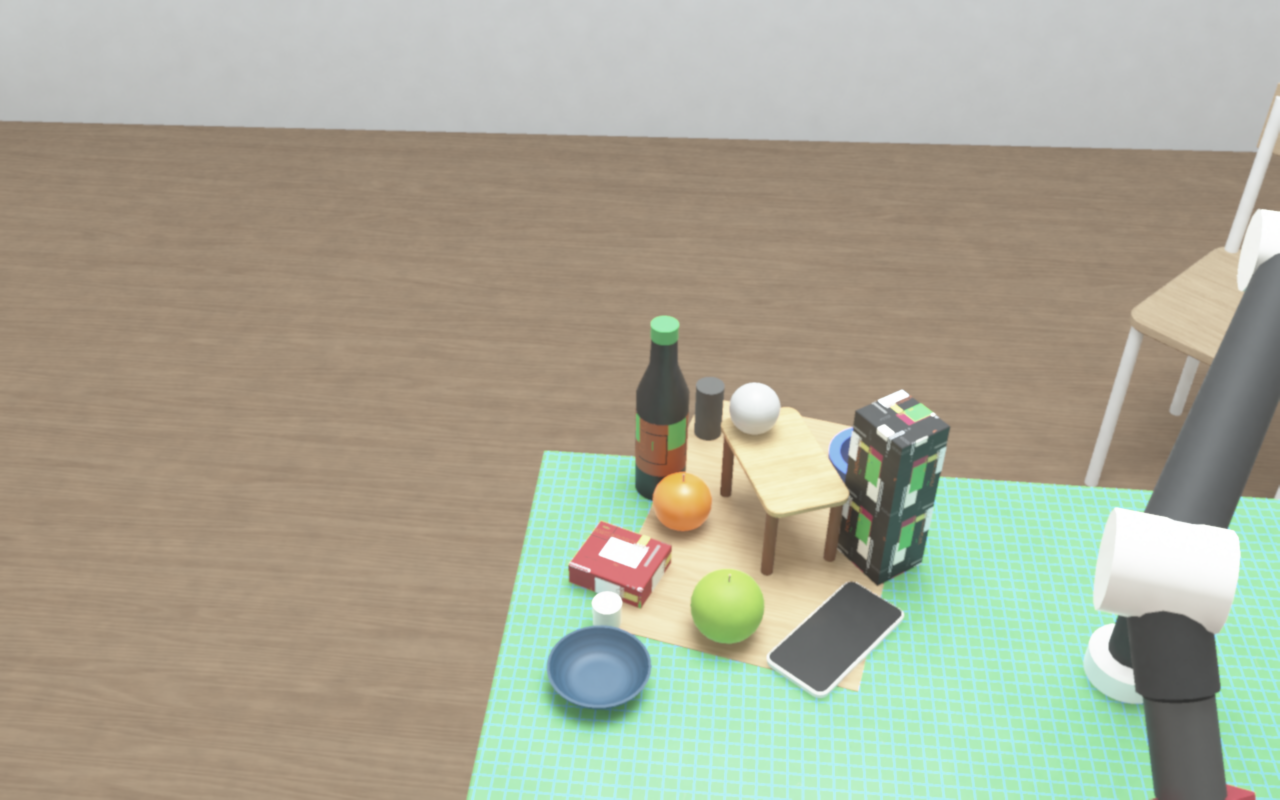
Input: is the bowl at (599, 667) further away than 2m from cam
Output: no
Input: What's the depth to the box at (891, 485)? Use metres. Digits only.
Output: 1.31
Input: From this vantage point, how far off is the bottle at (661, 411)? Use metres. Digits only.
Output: 1.42
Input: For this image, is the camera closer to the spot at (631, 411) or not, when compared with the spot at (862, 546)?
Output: no
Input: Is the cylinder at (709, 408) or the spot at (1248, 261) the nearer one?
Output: spot at (1248, 261)
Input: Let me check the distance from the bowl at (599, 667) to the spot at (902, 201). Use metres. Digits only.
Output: 2.89
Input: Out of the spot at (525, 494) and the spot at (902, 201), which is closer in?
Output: spot at (525, 494)
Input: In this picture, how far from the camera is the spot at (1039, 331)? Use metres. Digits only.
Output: 3.40
